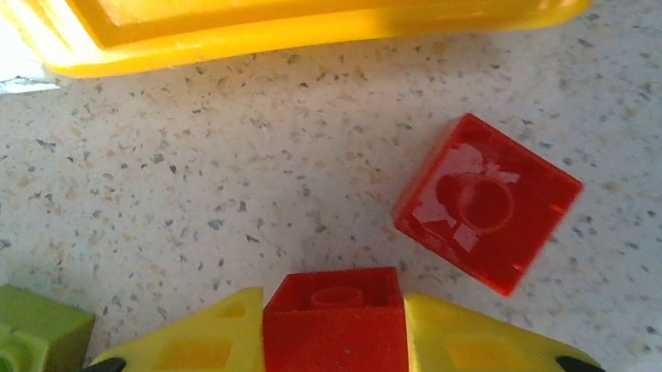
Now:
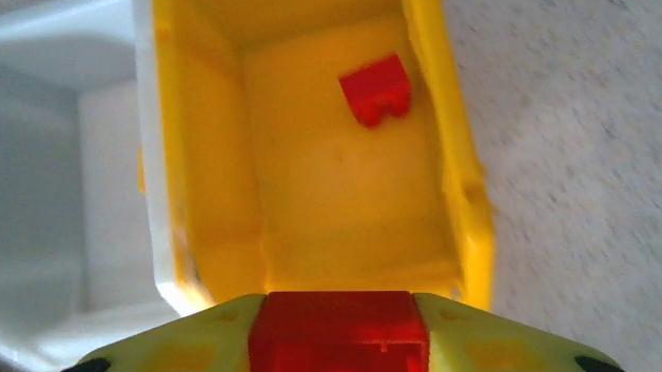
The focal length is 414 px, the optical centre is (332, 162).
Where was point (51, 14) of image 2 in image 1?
out of view
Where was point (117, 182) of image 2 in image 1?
out of view
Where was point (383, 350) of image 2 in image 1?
moved
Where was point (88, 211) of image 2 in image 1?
out of view
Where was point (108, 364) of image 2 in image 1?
on the gripper
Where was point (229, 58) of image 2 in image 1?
out of view
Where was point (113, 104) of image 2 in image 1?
out of view
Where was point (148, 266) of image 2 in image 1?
out of view
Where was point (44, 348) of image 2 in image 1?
out of view
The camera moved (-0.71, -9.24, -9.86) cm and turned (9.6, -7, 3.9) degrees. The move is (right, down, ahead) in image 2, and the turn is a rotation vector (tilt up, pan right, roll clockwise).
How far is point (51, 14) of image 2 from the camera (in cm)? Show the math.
Same point in image 1: out of view, so can't triangulate
Depth by eye ≈ 19.5 cm
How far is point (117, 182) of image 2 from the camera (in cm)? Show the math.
Same point in image 1: out of view, so can't triangulate
Depth by eye ≈ 26.1 cm
